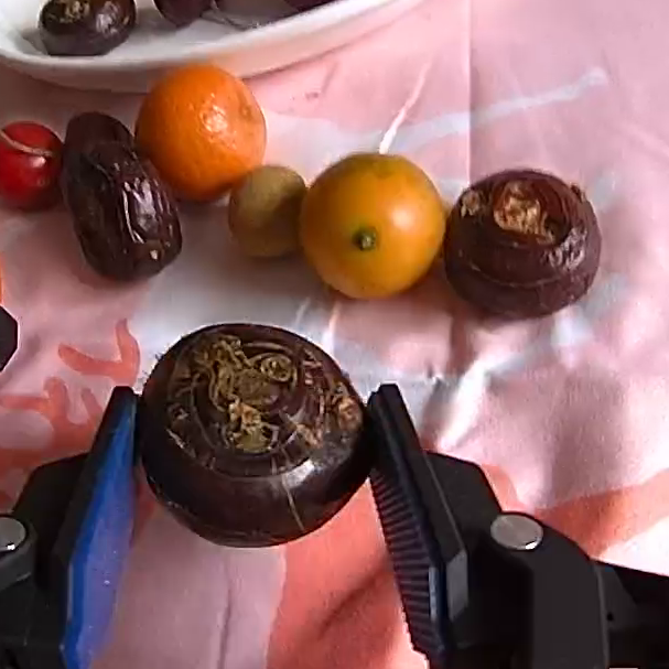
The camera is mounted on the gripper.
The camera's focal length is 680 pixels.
Edge to edge, how wide is the chestnut at (248, 427)? In cm, please.
3.7 centimeters
How far back from the lens is the chestnut at (248, 427)? In cm, please.
10.3 centimeters
How far away does the red cherry tomato at (22, 177) sit from the point where this was shot? In cm, please.
21.8 centimeters
